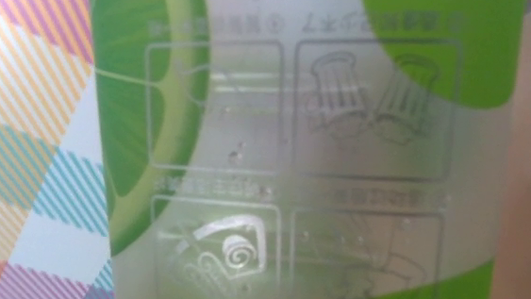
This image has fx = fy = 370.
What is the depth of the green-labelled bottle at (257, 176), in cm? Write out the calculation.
Actual span ≈ 6.1 cm
Endpoints: (105, 176), (503, 176)
Span in pixels = 503 - 105 = 398 px
Distance from the camera = focal length * actual span / span in pixels = 370 * 6.1 / 398 = 5.7 cm
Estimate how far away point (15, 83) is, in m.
0.284
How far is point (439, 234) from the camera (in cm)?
5.2
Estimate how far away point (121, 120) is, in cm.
5.7
